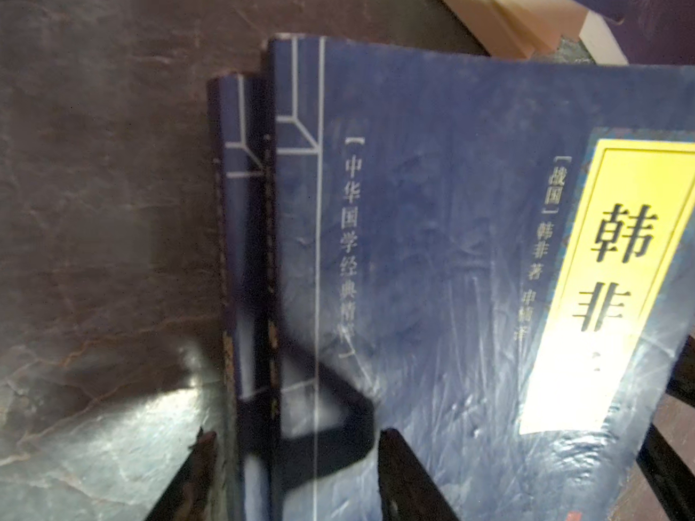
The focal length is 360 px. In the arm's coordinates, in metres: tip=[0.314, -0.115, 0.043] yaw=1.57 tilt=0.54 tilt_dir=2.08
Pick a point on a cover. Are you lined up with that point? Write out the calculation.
Cover: at (456, 288)
Going straight down, the gripper lands at: (300, 448)
Error right in the image ≈ 0.045 m
Error up in the image ≈ 0.037 m
Image right, in the arm's axes = (cos(yaw), sin(yaw)) = (cos(1.57), sin(1.57)) = (0.001, 1.000)
Image up, in the arm's axes = (-sin(yaw), cos(yaw)) = (-1.000, 0.001)
Move = error right · image right + error up · image up = 0.045 · (0.001, 1.000) + 0.037 · (-1.000, 0.001) = (-0.037, 0.045) m
New position = tip + move = (0.314, -0.115) + (-0.037, 0.045) = (0.277, -0.070) m
Length of the move = √((-0.037)² + 0.045²) = 0.058 m
Lined up (within 0.02 m)? 0.058 ≥ 0.02, so no
